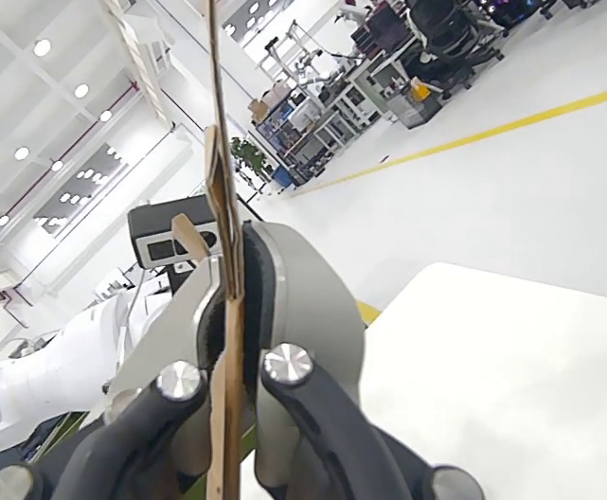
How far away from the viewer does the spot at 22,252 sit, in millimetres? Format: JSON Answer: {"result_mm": 6186}
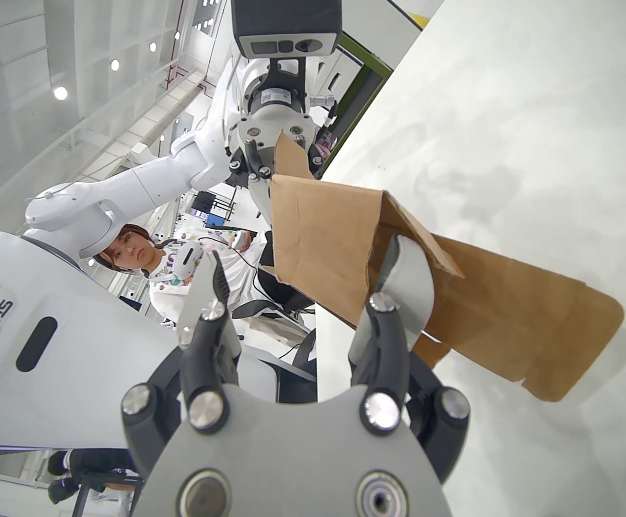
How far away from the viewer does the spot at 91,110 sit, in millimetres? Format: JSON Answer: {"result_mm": 3995}
